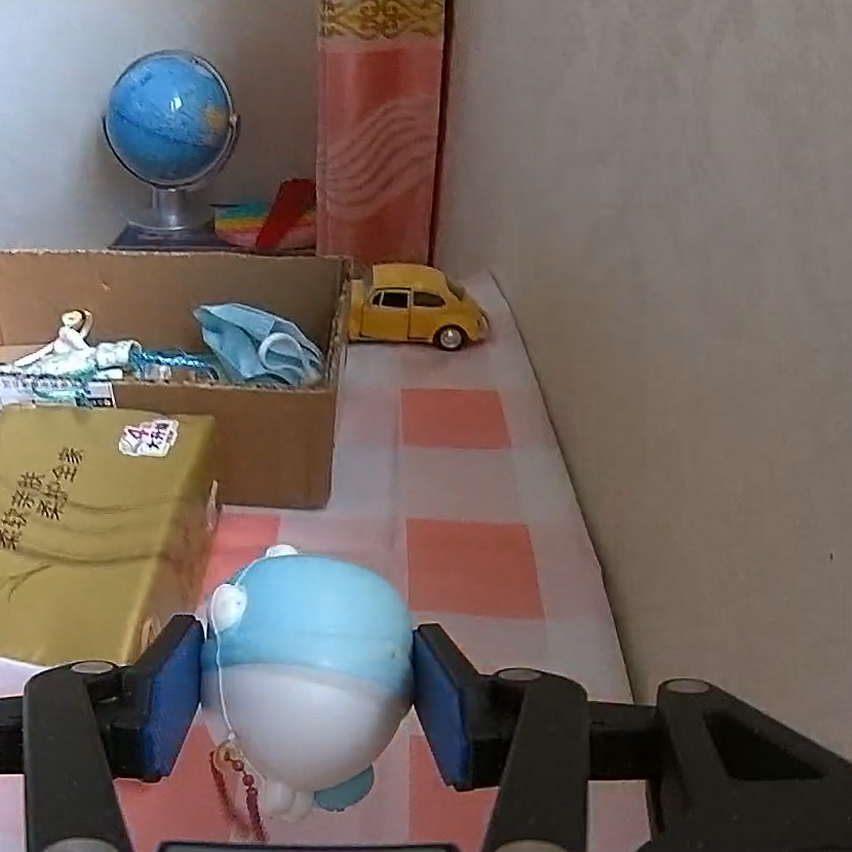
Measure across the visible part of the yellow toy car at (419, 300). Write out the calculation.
Real size ≈ 5.0 cm
Edges: (415, 343), (424, 265)
Size in pixels = √((424 - 415)² + (343 - 265)²) = 79 px
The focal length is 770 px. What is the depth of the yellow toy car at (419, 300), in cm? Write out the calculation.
Distance from the camera = focal length × real size / size in pixels = 770 × 5.0 / 79 = 48.7 cm
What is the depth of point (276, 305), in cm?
41.9
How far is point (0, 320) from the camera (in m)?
0.444
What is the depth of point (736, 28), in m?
0.190
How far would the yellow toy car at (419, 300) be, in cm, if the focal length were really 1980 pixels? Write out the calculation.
Distance from the camera = focal length × real size / size in pixels = 1980 × 5.0 / 79 = 125.3 cm
